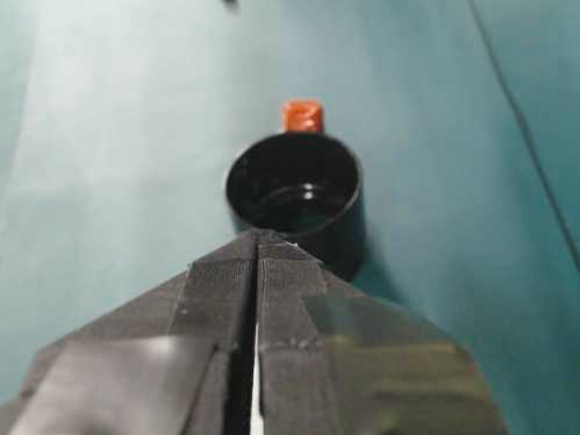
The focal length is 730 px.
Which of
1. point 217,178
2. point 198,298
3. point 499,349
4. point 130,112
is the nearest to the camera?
point 198,298

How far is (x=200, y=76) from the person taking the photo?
0.553 meters

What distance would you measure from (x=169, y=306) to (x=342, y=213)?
0.281 meters

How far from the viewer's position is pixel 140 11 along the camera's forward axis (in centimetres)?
62.7

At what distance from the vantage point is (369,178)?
1.500 ft

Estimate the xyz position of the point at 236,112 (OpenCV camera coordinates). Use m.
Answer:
(-0.038, -0.074, 0.519)

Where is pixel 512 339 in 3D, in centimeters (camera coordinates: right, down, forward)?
(11.3, 6.2, 36.8)

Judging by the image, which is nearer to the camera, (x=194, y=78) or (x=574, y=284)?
(x=574, y=284)

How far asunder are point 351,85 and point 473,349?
0.228 metres

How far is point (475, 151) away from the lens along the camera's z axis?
46.1 cm

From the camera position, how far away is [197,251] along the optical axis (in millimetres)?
437

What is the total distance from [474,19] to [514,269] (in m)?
0.238

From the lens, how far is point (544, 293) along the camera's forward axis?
38.4cm

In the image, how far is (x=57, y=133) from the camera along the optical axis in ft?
1.744

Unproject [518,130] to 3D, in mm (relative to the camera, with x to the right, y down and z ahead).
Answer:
(147, -56, 468)

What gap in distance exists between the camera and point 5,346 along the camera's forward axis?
411 mm

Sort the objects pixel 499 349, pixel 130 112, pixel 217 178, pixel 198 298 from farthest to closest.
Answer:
pixel 130 112 → pixel 217 178 → pixel 499 349 → pixel 198 298

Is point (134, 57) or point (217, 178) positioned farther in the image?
point (134, 57)

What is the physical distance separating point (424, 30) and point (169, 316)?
20.01 inches

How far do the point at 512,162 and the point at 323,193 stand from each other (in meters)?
0.123

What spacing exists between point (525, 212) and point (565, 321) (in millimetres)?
77

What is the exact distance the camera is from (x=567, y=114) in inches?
18.60

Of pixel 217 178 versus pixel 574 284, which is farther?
pixel 217 178
